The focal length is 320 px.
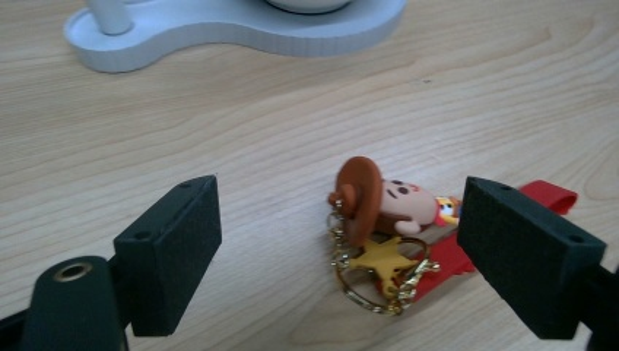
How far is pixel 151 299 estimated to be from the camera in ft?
0.226

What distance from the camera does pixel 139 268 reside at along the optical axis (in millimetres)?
66

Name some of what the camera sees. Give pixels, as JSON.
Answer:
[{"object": "keychain", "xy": [383, 234]}]

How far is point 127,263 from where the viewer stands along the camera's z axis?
6.6 centimetres

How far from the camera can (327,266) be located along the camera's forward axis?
0.223 metres

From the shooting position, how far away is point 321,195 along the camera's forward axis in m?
0.253
